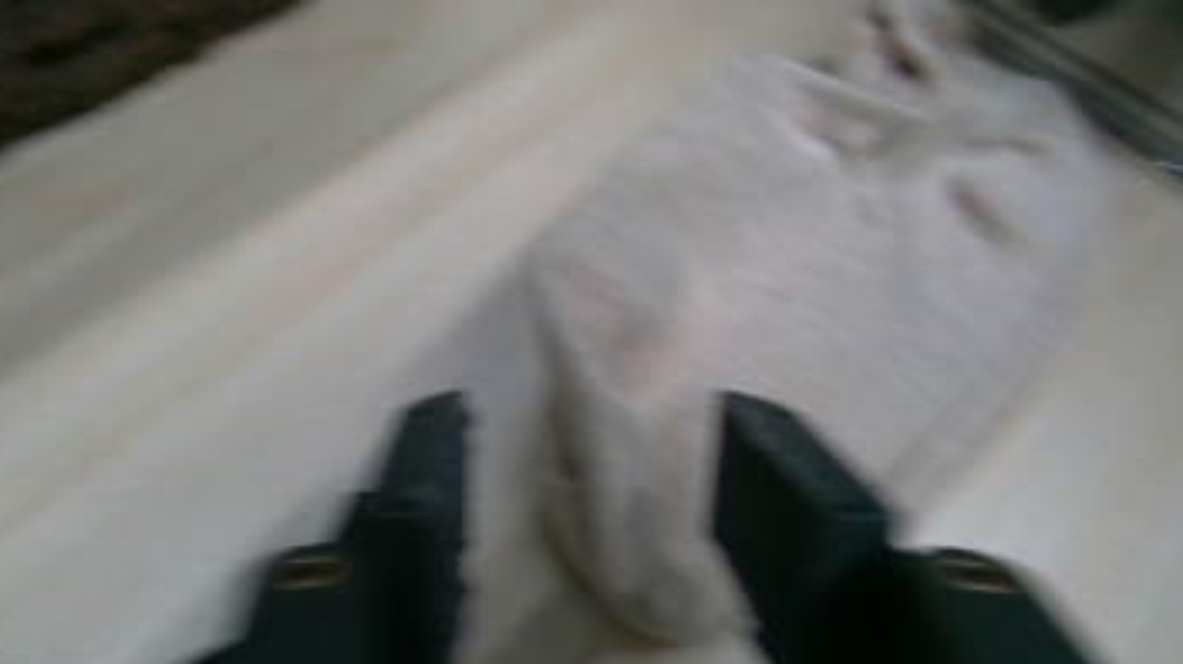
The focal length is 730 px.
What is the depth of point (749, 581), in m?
0.09
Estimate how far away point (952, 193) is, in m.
0.18
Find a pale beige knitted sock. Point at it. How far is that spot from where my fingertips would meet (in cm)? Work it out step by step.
Where the fingertips would meet: pixel (591, 453), depth ≈ 11.4 cm
Pale beige knitted sock: pixel (820, 257), depth ≈ 16.9 cm
Forward = object depth - fingertip depth = 16.9 - 11.4 = 5.5 cm
Right of the fingertips ≈ 5.8 cm
Down from the fingertips ≈ -4.2 cm
Distance = sqrt(forward^2 + right^2 + down^2) = sqrt(5.5^2 + 5.8^2 + (-4.2)^2) = 9.0 cm
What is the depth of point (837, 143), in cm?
18.6
